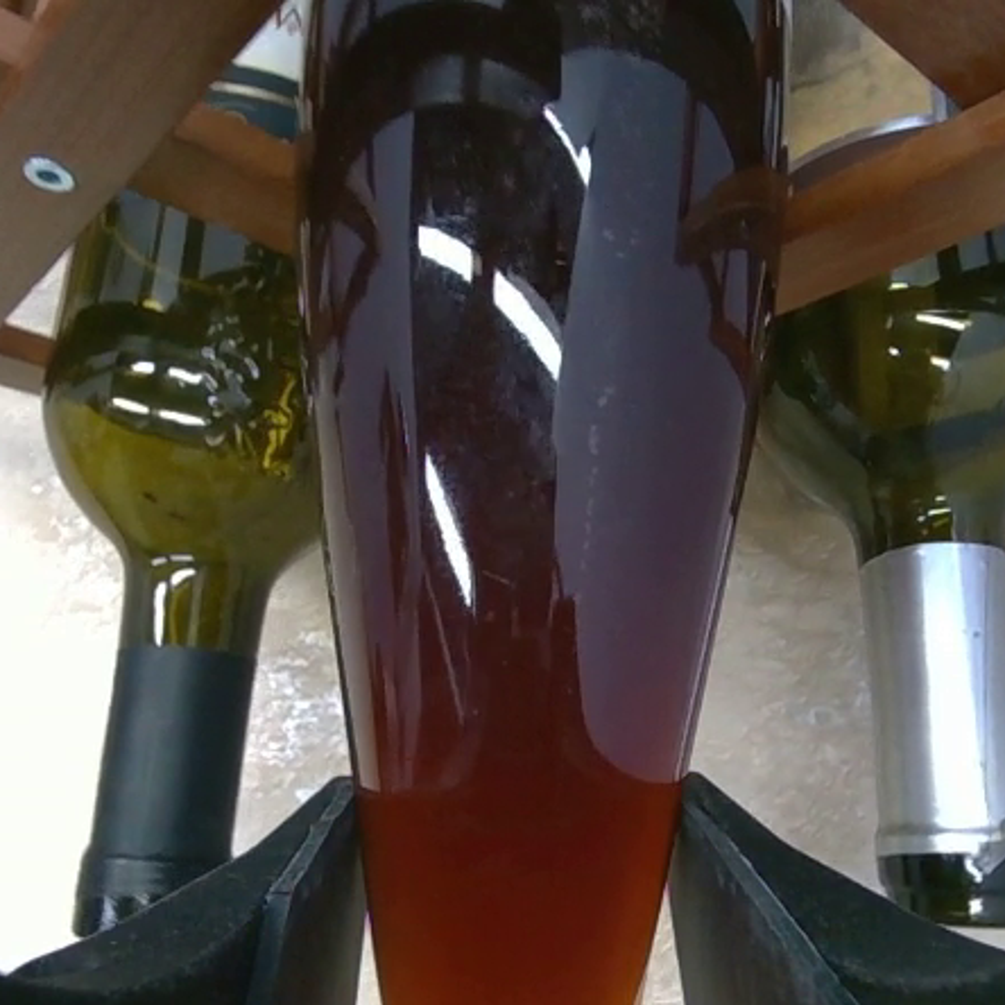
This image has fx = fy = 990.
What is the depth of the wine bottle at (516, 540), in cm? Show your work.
True size ≈ 5.0 cm
Endpoints: (326, 533), (728, 549)
Size in the image = sqrt((728 - 326)^2 + (549 - 533)^2) = 402 px
Depth = focal length * true size / size in the image = 990 * 5.0 / 402 = 12.3 cm
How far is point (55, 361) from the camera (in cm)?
20.5
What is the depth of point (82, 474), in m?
0.203
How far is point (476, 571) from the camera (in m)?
0.114
